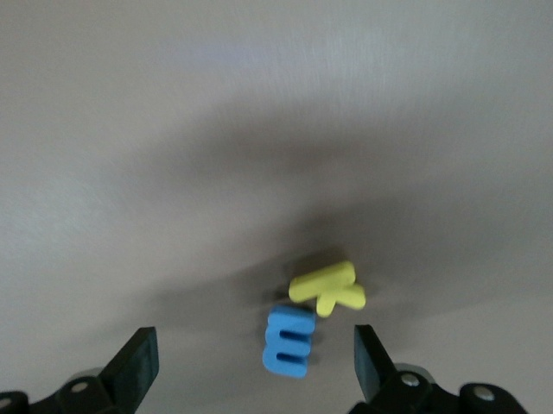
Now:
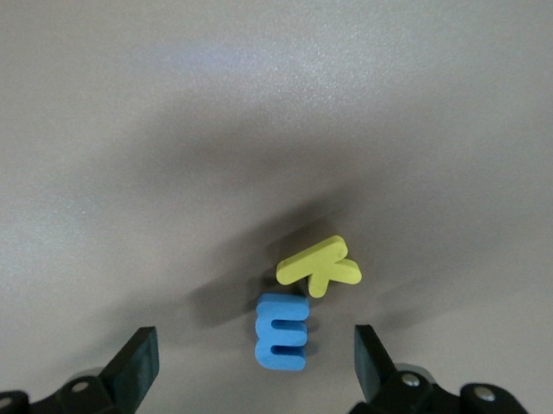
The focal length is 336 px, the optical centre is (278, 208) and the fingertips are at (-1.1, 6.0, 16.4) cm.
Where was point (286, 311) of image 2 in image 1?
[294, 324]
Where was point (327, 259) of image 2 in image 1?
[335, 283]
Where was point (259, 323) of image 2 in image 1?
[269, 331]
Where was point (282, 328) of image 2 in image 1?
[288, 338]
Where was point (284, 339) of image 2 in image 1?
[289, 348]
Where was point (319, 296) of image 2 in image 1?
[325, 315]
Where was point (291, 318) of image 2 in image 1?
[298, 331]
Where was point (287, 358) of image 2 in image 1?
[290, 365]
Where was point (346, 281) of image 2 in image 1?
[351, 305]
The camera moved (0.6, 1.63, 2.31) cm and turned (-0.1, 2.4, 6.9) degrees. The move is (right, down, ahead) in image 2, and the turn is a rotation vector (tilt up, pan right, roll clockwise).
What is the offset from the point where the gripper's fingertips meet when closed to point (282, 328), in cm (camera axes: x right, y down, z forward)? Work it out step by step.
Same point in image 1: (288, 338)
Lens distortion: small
With the camera's turn undone = (288, 338) rotated by (0.1, -2.4, -6.9) degrees = (289, 336)
Parallax in y = 336 - 328 = 8 px, too small to triangulate
Depth ≈ 15.8 cm
Right of the camera = (x - centre x) · depth / focal length = (282 - 278) · 15.8 / 336 = 0.2 cm
Down from the camera = (y - centre y) · depth / focal length = (328 - 208) · 15.8 / 336 = 5.6 cm
From the fingertips = (right, down, depth) - fingertips = (0.2, 5.6, 15.8) - (-1.1, 6.0, 16.4) = (1.3, -0.4, -0.6) cm
Between the fingers? yes
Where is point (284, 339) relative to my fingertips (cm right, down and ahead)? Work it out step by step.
Same point in image 1: (289, 348)
Lens distortion: small
With the camera's turn undone = (289, 348) rotated by (0.1, -2.4, -6.9) degrees = (292, 346)
Parallax in x = 292 - 284 = 8 px, too small to triangulate
Depth ≈ 15.8 cm
Right of the camera = (x - centre x) · depth / focal length = (284 - 278) · 15.8 / 336 = 0.3 cm
Down from the camera = (y - centre y) · depth / focal length = (339 - 208) · 15.8 / 336 = 6.2 cm
From the fingertips = (right, down, depth) - fingertips = (0.3, 6.2, 15.8) - (-1.1, 6.0, 16.4) = (1.4, 0.2, -0.6) cm
Between the fingers? yes
